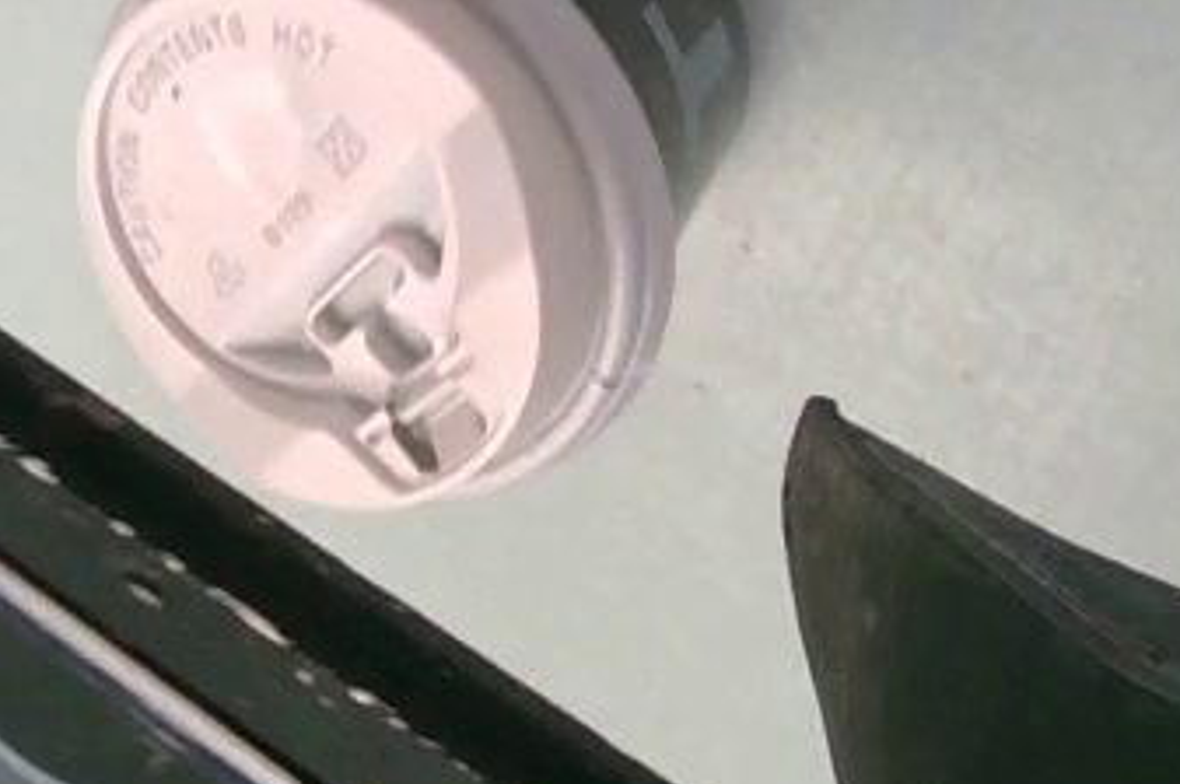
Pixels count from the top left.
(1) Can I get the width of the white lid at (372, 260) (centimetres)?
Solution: 8.3 centimetres
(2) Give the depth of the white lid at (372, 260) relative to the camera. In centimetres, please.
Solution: 20.3 centimetres
